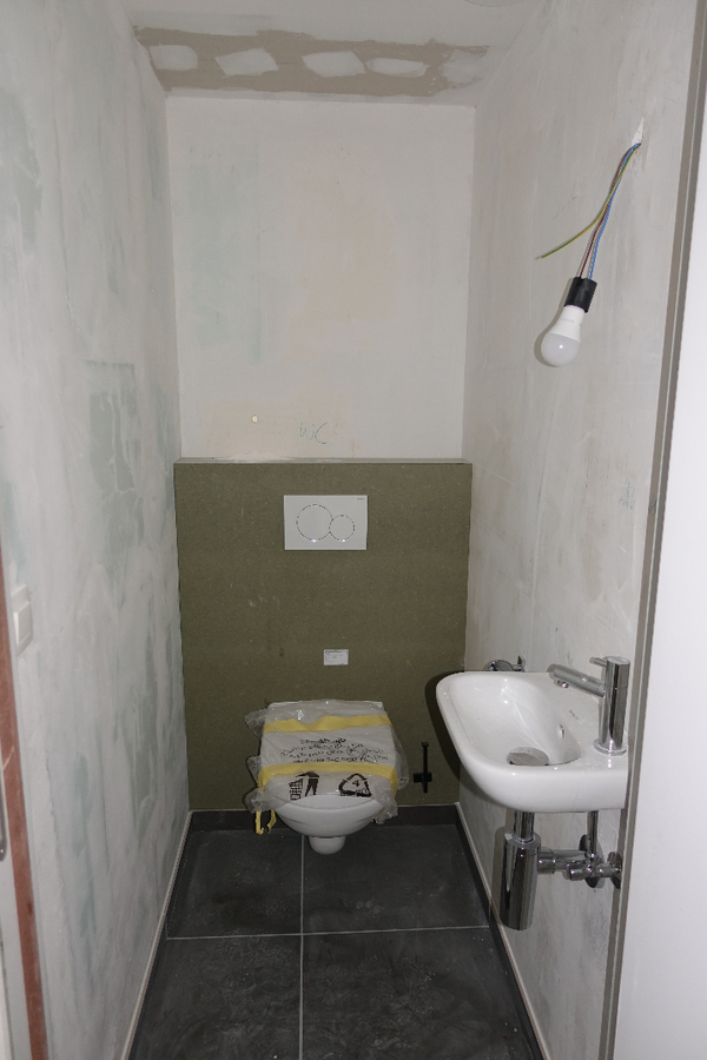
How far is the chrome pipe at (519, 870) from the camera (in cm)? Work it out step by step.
Edges: (525, 812), (513, 930)
Real span ≈ 19.9 cm
Span in the image = √((525 − 513)² + (930 − 812)²) = 119 px
Focal length ≈ 710 px
Depth = focal length × real span / span in the image = 710 × 19.9 / 119 = 118.7 cm
